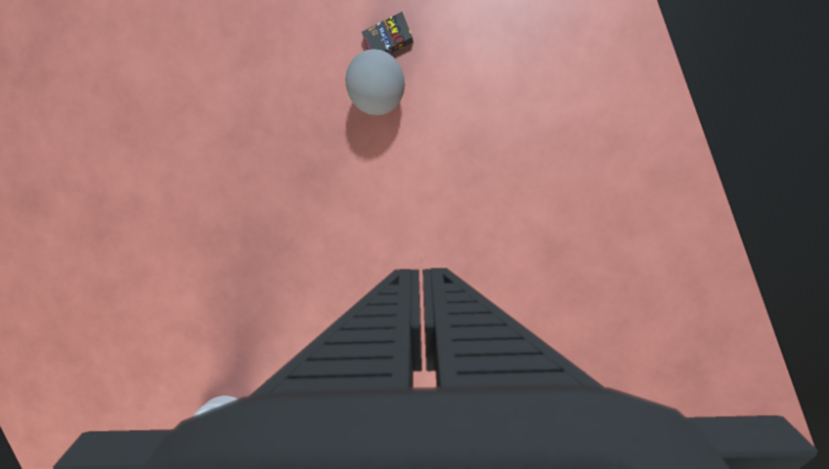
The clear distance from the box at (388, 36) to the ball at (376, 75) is 0.5 inches.
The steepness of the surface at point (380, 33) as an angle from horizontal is 0°.
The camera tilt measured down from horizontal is 82°.
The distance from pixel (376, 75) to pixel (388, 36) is 3.4 inches.
